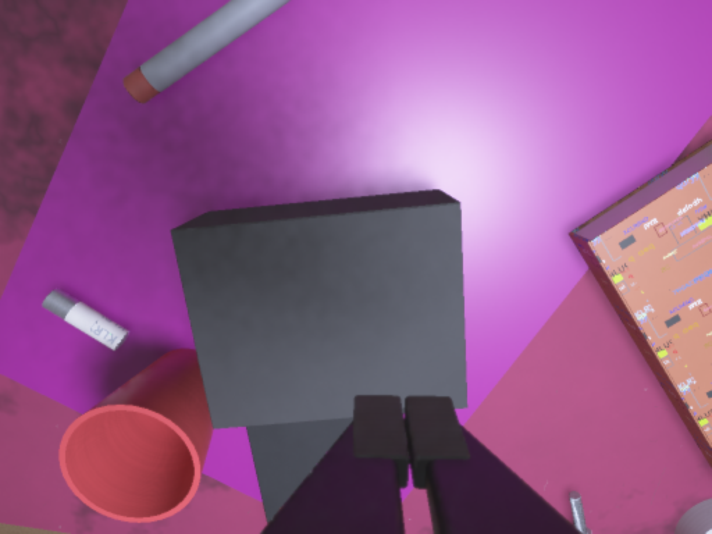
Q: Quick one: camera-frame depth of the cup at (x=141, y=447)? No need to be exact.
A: Roughly 27 cm from the viewpoint.
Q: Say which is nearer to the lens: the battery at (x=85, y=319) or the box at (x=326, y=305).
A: I'd say the box.
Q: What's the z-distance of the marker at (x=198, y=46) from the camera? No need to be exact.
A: Close to 23 cm.
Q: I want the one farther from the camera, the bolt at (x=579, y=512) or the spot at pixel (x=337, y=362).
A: the bolt at (x=579, y=512)
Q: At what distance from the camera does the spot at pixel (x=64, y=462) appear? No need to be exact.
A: Roughly 22 cm from the viewpoint.
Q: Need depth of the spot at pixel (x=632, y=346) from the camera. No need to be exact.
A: About 29 cm from the camera.
